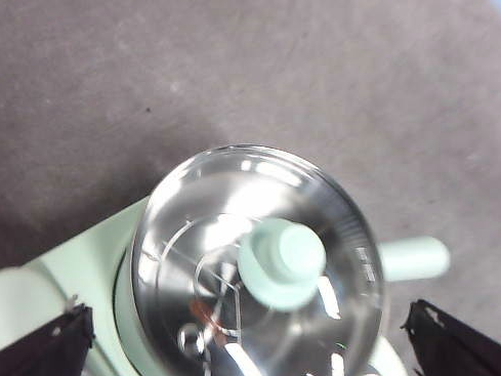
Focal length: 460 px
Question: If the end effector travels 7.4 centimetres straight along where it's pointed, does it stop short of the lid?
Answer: yes

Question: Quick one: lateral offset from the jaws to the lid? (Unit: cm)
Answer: right: 0.3 centimetres

